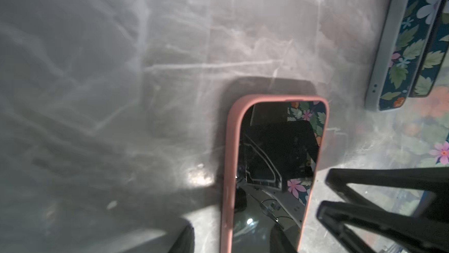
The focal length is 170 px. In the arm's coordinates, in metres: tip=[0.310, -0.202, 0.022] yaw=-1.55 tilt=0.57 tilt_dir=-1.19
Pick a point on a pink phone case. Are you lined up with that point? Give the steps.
Pink phone case: pixel (249, 100)
Where the gripper would land: (226, 229)
Gap right in the image ≈ 0.012 m
Gap up in the image ≈ 0.068 m
Image right, in the arm's axes = (cos(yaw), sin(yaw)) = (cos(-1.55), sin(-1.55)) = (0.021, -1.000)
Image up, in the arm's axes = (-sin(yaw), cos(yaw)) = (1.000, 0.021)
Move = gap right × image right + gap up × image up = 0.012 × (0.021, -1.000) + 0.068 × (1.000, 0.021) = (0.068, -0.011) m
Goal = tip + move = (0.310, -0.202) + (0.068, -0.011) = (0.378, -0.213) m
Distance to move = √(0.068² + (-0.011)²) = 0.069 m
Lined up (within 0.02 m)? 0.069 ≥ 0.02, so no
